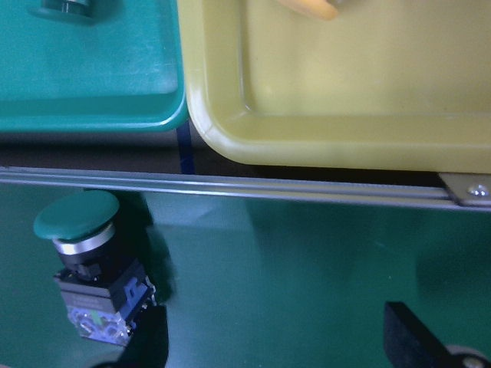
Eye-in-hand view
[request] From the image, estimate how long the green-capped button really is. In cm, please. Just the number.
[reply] 4.5
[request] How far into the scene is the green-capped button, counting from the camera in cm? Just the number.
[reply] 18.4
